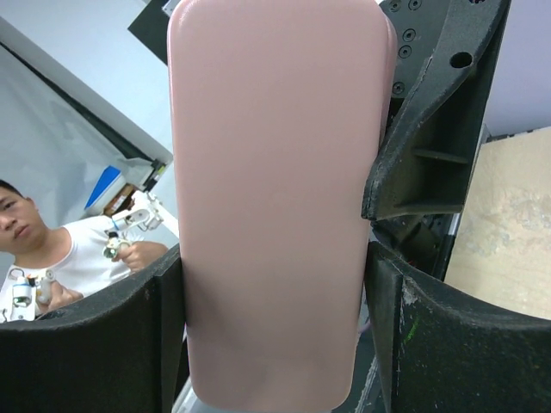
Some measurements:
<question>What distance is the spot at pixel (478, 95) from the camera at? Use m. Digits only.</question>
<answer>0.14</answer>
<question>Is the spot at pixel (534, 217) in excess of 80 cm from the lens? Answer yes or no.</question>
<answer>No</answer>
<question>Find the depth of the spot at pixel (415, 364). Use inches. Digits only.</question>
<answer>3</answer>
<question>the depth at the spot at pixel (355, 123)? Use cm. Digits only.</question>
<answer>10</answer>
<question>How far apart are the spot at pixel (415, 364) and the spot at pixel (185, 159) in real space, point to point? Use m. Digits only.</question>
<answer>0.09</answer>
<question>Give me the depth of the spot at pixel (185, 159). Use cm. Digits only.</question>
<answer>11</answer>
